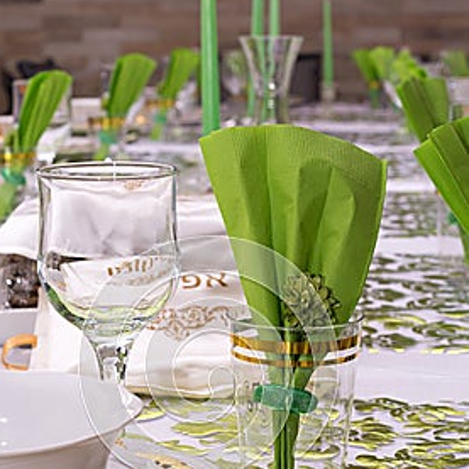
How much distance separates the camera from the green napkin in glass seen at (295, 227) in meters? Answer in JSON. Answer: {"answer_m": 1.018}
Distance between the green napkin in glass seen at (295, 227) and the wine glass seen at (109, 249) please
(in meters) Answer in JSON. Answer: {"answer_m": 0.109}
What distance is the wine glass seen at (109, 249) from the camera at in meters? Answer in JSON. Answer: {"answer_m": 1.067}
